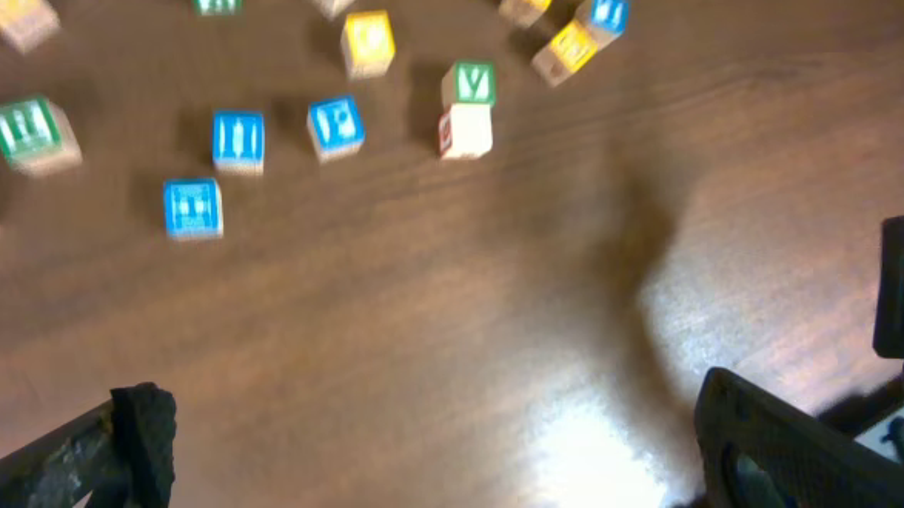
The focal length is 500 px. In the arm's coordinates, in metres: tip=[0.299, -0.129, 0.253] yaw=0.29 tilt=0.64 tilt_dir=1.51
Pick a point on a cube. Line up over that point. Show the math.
Cube: at (30, 123)
Spot straight below the gripper: (322, 328)
Error right in the picture ≈ -0.175 m
Error up in the picture ≈ 0.118 m
Picture right, in the arm's axes = (cos(yaw), sin(yaw)) = (cos(0.29), sin(0.29)) = (0.958, 0.286)
Picture up, in the arm's axes = (-sin(yaw), cos(yaw)) = (-0.286, 0.958)
Move = error right * picture right + error up * picture up = -0.175 * (0.958, 0.286) + 0.118 * (-0.286, 0.958) = (-0.201, 0.063) m
Goal = tip + move = (0.299, -0.129) + (-0.201, 0.063) = (0.098, -0.066) m
Length of the move = sqrt((-0.201)^2 + 0.063^2) = 0.211 m
Lined up to begin with (within 0.02 m)? 0.211 >= 0.02, so no
